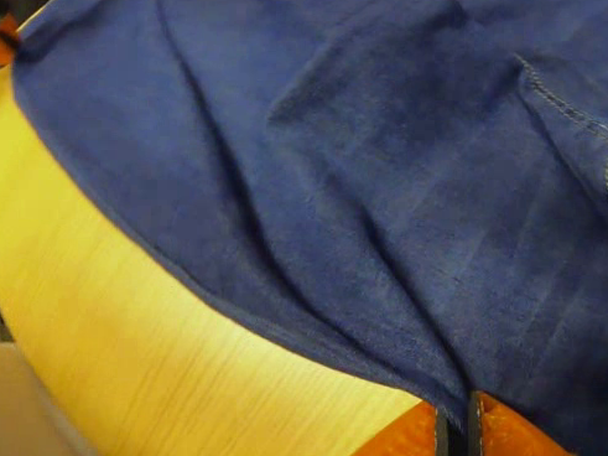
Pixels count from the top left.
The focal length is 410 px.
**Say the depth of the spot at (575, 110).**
Roughly 147 mm

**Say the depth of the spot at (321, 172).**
Roughly 177 mm

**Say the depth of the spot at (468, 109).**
Roughly 165 mm

